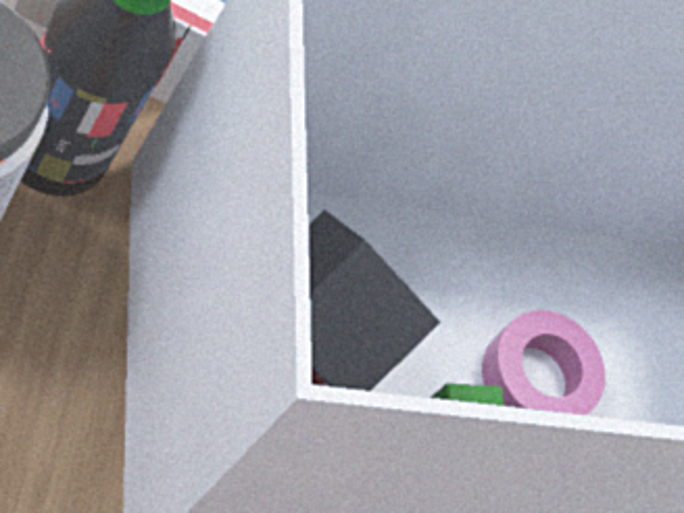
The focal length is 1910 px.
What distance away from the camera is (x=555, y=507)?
74.2 centimetres

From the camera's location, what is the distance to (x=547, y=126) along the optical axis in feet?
2.855

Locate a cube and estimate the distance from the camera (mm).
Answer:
(357, 309), 805 mm

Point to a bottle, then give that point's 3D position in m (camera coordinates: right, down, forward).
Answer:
(105, 61), at (-0.097, -0.080, 0.778)

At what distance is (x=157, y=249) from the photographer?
32.68 inches

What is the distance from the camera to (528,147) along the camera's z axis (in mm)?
888
